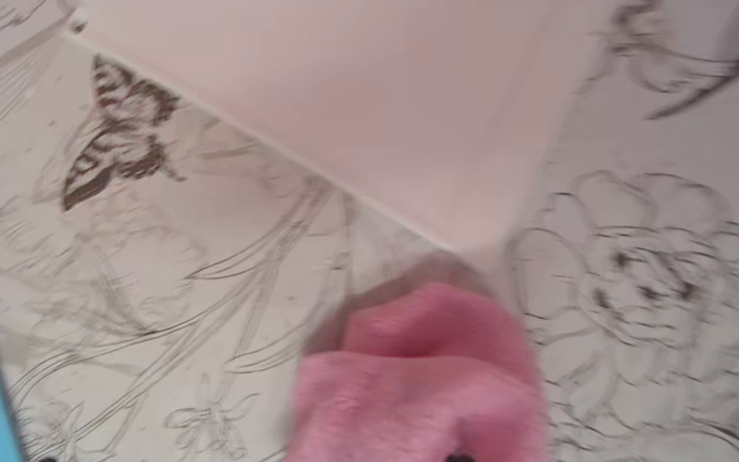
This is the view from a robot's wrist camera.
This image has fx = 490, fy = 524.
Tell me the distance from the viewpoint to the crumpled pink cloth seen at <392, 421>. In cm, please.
19.2
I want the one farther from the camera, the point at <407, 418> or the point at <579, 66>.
point at <579, 66>
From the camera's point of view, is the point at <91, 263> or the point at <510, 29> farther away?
point at <510, 29>
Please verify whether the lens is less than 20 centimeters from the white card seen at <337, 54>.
nope
